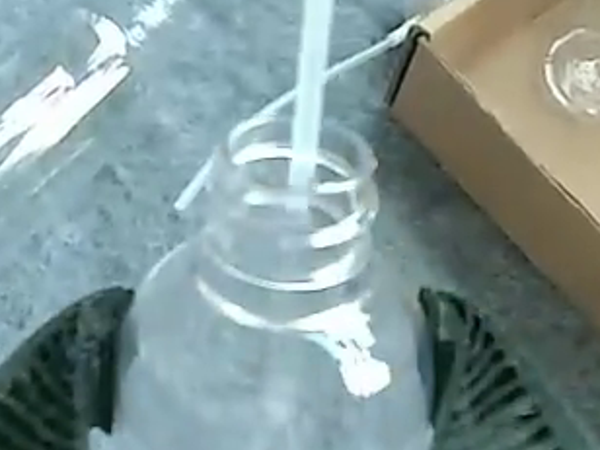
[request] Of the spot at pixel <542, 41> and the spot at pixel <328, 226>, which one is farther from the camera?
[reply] My answer is the spot at pixel <542, 41>.
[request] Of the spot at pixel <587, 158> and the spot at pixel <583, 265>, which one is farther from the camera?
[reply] My answer is the spot at pixel <587, 158>.
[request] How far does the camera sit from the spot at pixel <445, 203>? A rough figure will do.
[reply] Estimated at 254 mm.
